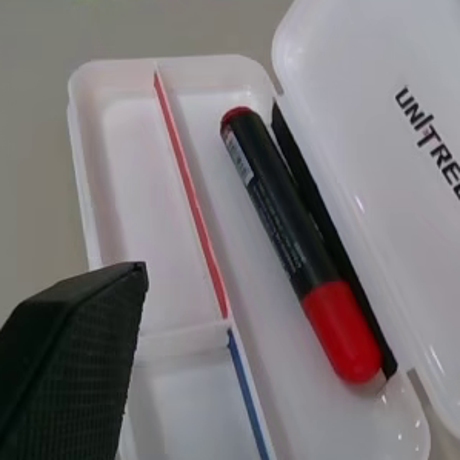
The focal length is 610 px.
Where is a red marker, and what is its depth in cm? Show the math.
Pixel: (328, 300)
Edge pixels: (278, 256), (319, 235)
Size in the image = sqrt((319 - 278)^2 + (256 - 235)^2) = 46 px
Actual size: about 1.6 cm
Depth = focal length * actual size / size in the image = 610 * 1.6 / 46 = 21.2 cm
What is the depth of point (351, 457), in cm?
18.0
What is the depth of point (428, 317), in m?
0.192
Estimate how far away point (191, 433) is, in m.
0.177
